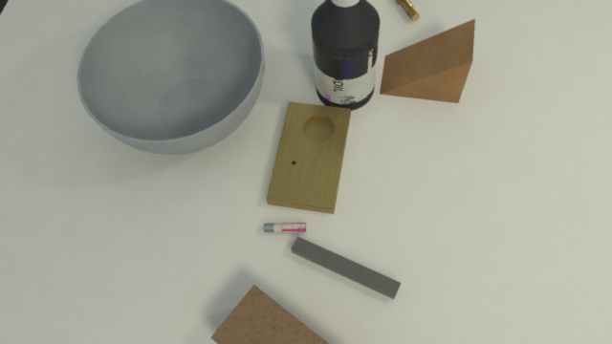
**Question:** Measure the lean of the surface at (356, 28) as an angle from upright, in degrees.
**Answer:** 35°

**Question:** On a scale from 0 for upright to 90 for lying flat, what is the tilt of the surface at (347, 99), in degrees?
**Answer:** 0°

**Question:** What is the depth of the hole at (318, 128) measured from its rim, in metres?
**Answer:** 0.007 metres

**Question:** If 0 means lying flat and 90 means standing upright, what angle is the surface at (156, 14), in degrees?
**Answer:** 76°

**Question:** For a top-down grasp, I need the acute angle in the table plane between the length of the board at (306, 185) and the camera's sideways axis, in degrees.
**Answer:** 80°

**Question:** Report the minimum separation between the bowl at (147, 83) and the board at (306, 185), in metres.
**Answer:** 0.041 metres

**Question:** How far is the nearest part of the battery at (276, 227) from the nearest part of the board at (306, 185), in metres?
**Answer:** 0.017 metres

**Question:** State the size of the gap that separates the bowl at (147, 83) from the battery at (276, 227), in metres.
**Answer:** 0.099 metres

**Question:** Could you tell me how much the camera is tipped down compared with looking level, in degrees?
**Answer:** 63°

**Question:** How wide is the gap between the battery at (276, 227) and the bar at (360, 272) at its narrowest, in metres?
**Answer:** 0.006 metres

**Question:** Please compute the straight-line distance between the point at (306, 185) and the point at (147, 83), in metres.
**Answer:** 0.239 metres

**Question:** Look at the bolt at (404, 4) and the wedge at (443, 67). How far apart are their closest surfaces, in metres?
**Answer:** 0.054 metres

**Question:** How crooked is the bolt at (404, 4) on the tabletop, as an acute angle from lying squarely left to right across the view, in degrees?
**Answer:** 67°

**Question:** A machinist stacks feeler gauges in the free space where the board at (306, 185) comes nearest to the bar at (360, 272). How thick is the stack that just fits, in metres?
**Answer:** 0.034 metres

